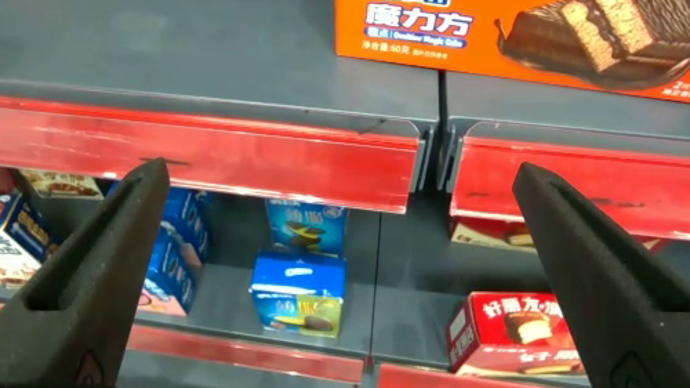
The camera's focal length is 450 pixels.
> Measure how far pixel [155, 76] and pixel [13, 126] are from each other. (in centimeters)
8.4 centimeters
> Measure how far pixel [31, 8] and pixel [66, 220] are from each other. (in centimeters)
43.9 centimeters
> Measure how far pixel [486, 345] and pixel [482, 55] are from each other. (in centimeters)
33.5 centimeters
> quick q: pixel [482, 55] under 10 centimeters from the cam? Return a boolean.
False
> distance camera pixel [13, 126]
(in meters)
0.232 meters
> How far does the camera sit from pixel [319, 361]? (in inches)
22.0 inches
